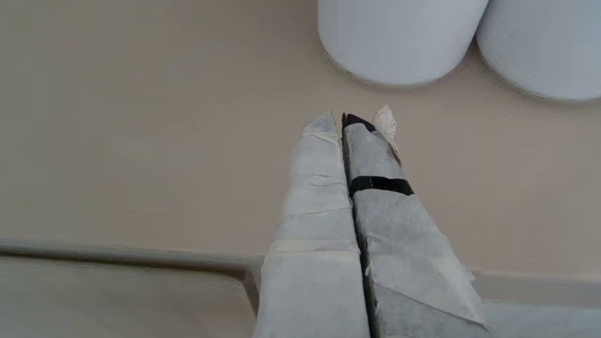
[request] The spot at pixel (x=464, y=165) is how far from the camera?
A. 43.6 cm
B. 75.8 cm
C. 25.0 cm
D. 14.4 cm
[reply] C
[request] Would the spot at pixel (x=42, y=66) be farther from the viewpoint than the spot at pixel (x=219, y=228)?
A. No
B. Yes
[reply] B
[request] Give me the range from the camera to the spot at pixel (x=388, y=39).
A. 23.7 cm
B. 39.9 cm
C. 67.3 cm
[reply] A
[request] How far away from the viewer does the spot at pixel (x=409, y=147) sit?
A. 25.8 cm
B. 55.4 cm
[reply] A
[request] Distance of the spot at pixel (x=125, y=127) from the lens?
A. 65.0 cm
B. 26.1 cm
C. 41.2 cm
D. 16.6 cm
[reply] B
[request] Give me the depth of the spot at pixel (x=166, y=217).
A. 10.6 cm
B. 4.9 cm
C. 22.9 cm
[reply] C
